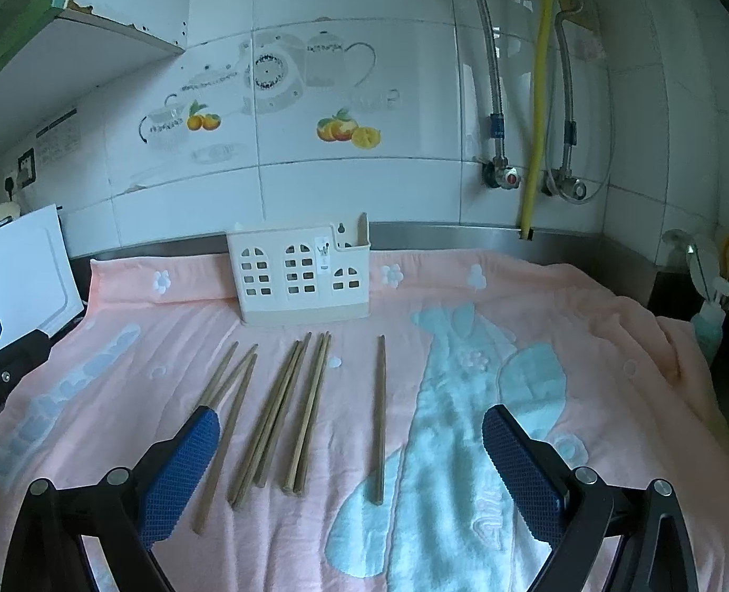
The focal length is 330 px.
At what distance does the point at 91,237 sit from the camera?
518 millimetres

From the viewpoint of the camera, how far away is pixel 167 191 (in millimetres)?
496

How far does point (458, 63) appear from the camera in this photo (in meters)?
0.418

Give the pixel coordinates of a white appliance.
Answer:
(7, 286)

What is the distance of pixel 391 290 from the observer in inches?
21.31

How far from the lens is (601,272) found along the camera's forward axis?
1.731 feet

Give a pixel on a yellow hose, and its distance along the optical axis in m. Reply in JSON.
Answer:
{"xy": [539, 91], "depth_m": 0.384}

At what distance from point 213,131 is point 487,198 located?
19.02 inches

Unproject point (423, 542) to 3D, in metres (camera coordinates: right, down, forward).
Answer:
(0.044, 0.172, 0.178)

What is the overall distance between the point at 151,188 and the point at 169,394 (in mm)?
403

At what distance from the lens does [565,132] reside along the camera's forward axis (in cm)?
42.6

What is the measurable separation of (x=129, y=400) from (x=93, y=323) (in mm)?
311

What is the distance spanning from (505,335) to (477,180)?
26.3cm

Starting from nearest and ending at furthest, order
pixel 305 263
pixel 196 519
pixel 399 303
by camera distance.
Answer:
pixel 196 519 < pixel 305 263 < pixel 399 303

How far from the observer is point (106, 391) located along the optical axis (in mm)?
306

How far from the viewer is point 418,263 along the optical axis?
1.725 feet

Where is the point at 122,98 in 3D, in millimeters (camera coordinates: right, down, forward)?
(-449, -392, 401)

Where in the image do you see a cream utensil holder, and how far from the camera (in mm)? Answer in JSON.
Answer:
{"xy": [299, 276], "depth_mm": 435}

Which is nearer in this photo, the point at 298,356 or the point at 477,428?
the point at 477,428

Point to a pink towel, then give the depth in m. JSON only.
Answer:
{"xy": [452, 302], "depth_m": 0.521}
